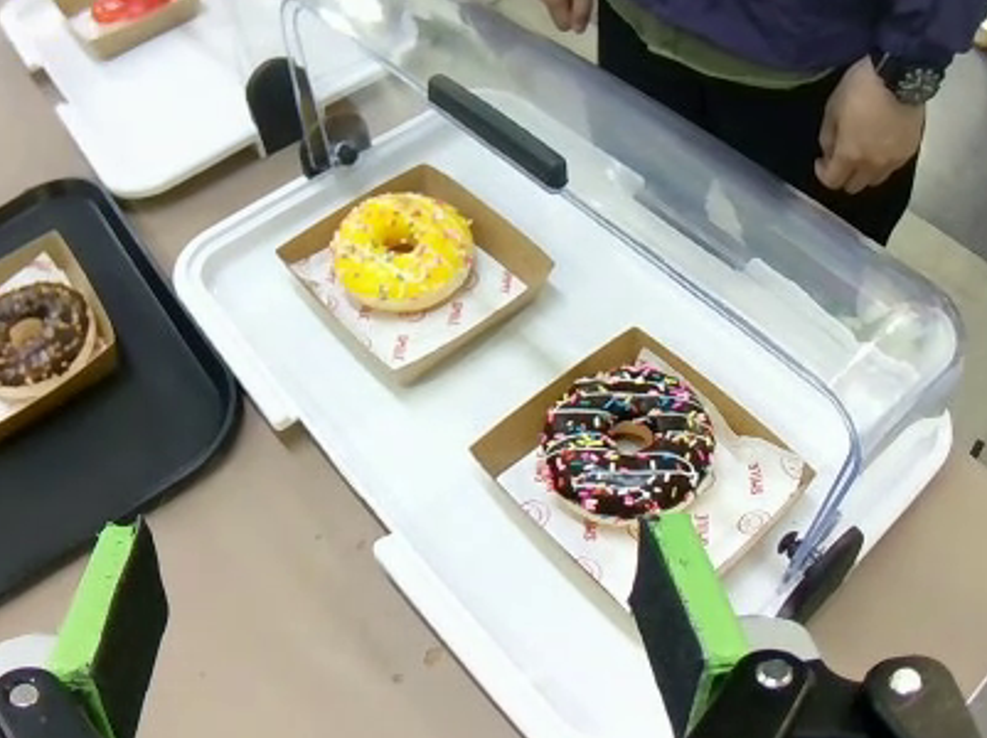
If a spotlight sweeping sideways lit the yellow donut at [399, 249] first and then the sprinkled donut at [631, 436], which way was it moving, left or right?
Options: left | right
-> right
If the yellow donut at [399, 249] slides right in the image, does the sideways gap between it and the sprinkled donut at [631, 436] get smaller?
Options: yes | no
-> yes
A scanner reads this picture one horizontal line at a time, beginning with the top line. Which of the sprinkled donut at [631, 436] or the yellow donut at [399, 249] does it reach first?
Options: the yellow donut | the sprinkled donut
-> the yellow donut
